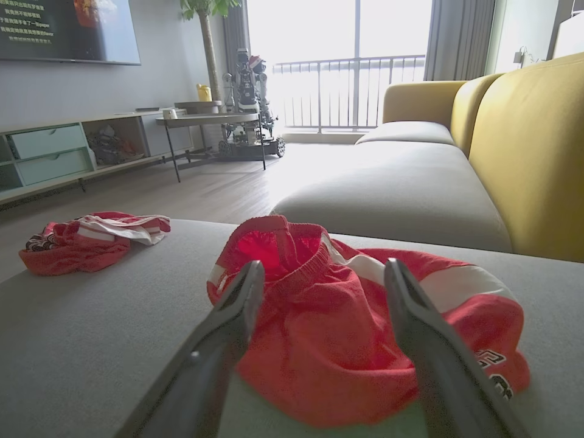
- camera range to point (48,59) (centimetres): 202.0
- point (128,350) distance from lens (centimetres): 29.3
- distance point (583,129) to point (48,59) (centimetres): 273.8
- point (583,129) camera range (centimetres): 39.2
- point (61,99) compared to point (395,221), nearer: point (395,221)
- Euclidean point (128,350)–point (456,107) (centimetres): 223.3
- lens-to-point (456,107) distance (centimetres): 192.2
